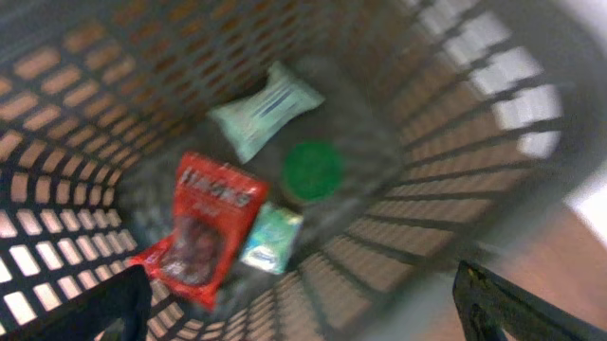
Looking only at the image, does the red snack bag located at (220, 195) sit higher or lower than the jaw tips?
In the image, the red snack bag located at (220, 195) appears higher than the jaw tips.
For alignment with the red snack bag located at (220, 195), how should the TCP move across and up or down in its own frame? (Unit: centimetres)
The gripper should go 10.4 cm left and 12.2 cm down.
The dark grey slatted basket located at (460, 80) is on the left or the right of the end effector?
From what I can see, right.
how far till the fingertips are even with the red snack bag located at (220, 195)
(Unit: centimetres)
25.7 cm forward.
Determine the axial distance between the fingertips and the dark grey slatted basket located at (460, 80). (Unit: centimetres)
Around 21.9 cm to go.
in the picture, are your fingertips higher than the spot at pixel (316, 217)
No.
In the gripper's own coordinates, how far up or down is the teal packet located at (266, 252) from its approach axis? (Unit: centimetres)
For the arm to point straight at the teal packet located at (266, 252), its up/down shift in the gripper's own frame is 18.0 cm down.
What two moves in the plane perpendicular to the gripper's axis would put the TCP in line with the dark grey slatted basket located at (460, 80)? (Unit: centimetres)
It's 14.3 cm right and 2.3 cm up.
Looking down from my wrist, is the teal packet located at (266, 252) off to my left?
yes
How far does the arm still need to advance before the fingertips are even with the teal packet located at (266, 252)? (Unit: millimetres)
Still 220 mm.
